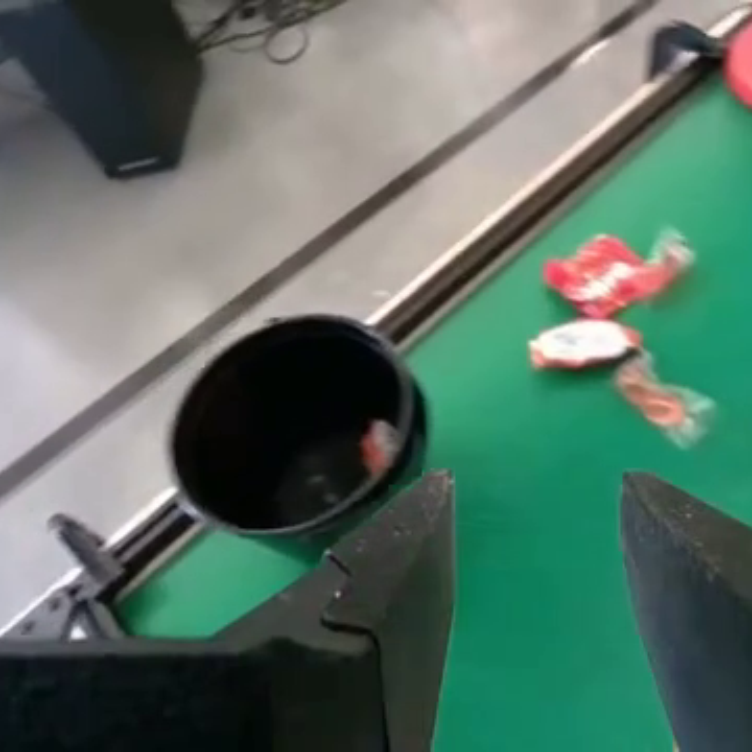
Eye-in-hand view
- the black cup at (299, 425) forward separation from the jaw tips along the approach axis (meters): 0.354
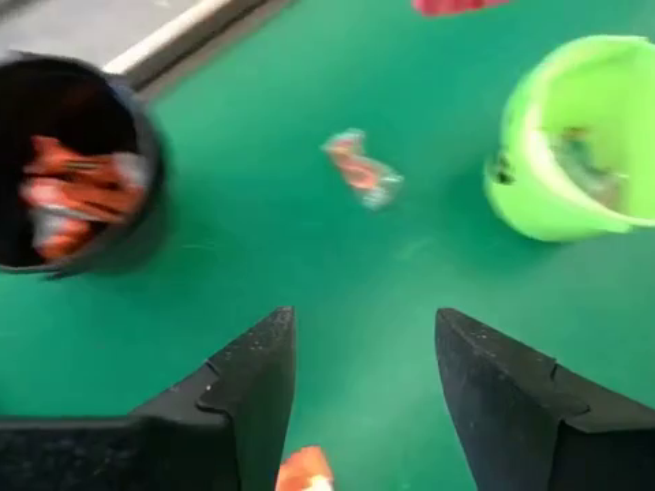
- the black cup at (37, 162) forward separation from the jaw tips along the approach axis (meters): 0.258
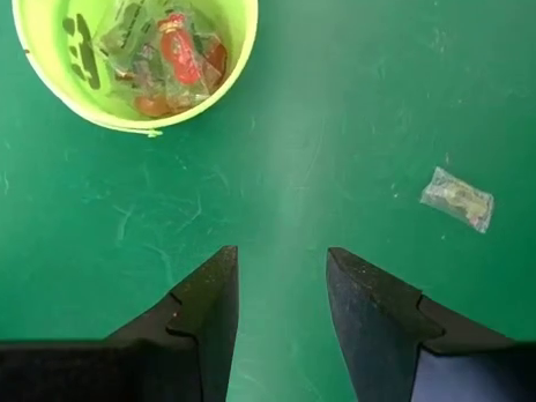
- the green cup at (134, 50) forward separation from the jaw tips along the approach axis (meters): 0.226
